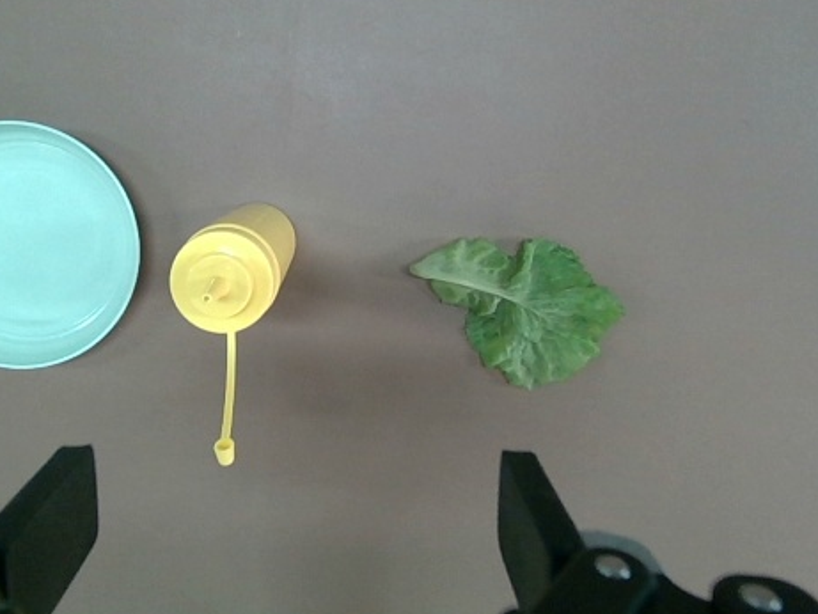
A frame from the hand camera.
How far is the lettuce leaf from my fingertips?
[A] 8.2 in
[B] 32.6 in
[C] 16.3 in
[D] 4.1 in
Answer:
C
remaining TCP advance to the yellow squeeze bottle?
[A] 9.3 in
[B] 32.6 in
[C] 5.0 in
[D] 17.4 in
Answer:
A
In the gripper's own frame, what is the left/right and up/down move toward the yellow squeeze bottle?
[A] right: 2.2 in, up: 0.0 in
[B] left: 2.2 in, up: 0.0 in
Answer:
B
